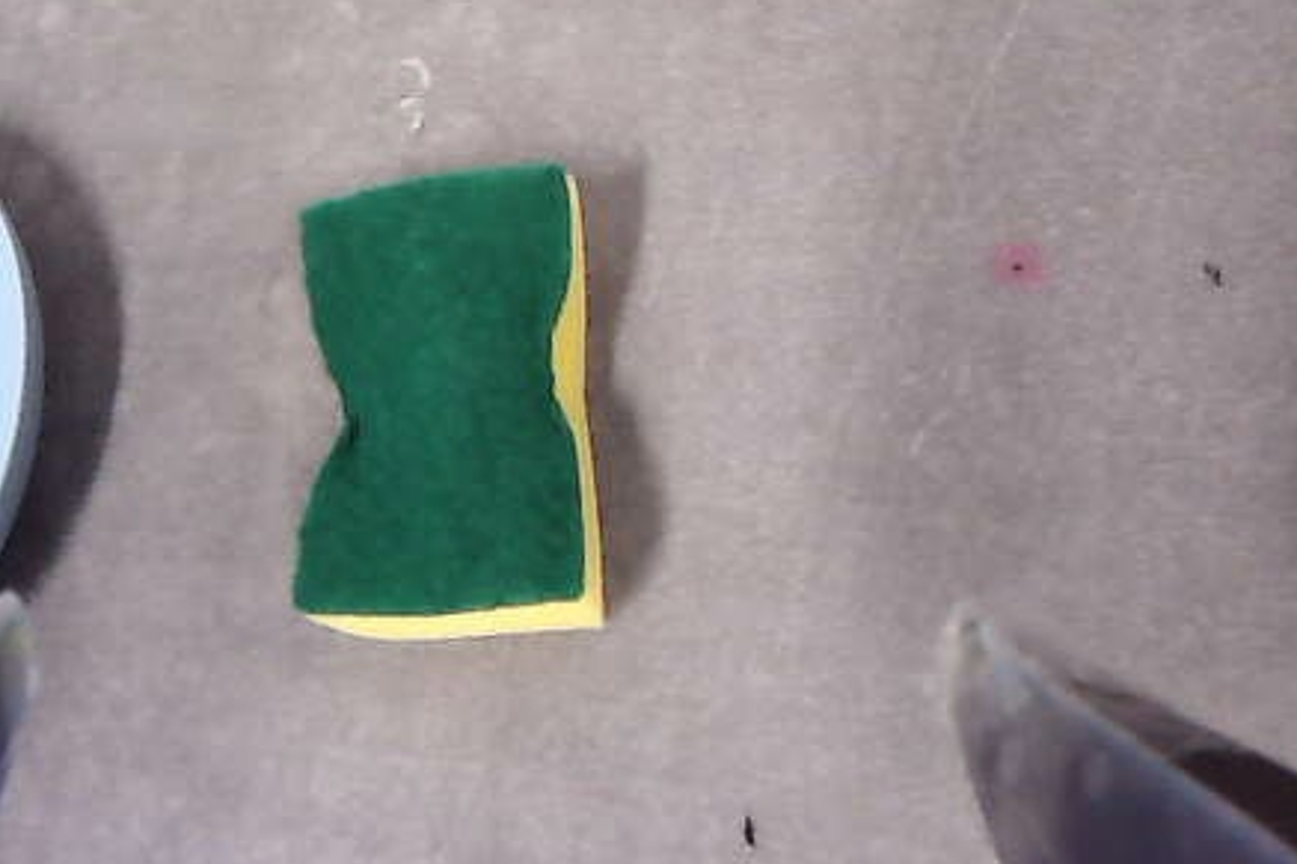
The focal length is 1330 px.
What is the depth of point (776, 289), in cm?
31.0
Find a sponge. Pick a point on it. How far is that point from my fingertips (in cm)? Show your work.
Where the fingertips would meet: at (494, 643), depth ≈ 13.4 cm
Sponge: at (449, 524), depth ≈ 28.7 cm
Ahead = object depth − fingertip depth = 28.7 − 13.4 = 15.3 cm
Right of the fingertips ≈ -1.0 cm
Down from the fingertips ≈ 0.4 cm
Distance = √(ahead² + right² + down²) = √(15.3² + (-1.0)² + 0.4²) = 15.3 cm
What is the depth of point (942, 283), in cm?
29.7
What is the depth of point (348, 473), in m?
0.296
